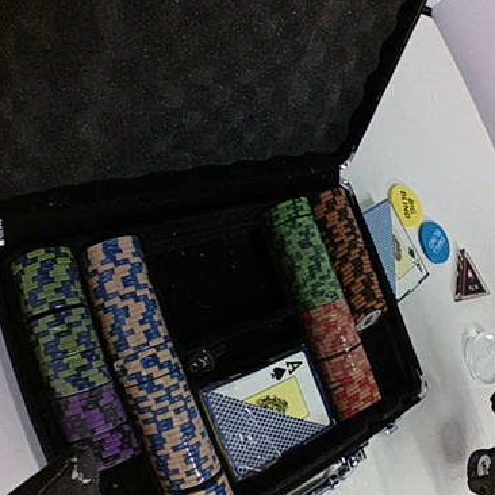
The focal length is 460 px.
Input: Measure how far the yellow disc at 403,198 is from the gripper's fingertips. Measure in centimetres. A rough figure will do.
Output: Roughly 44 cm
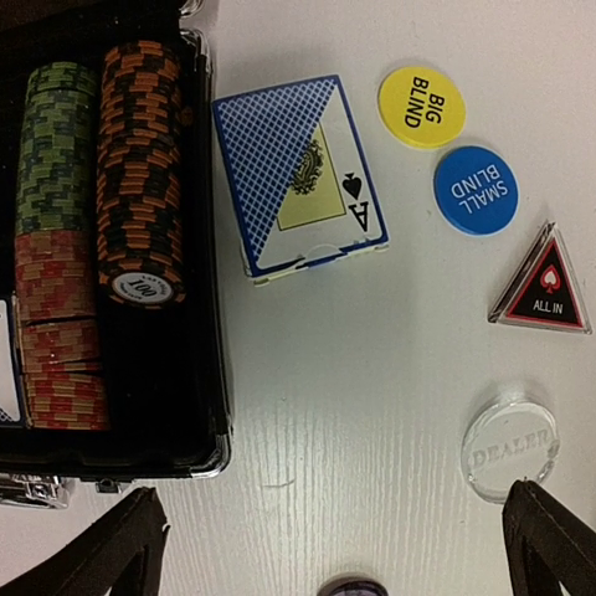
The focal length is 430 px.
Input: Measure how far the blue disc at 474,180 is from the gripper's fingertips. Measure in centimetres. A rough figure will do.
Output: Roughly 19 cm
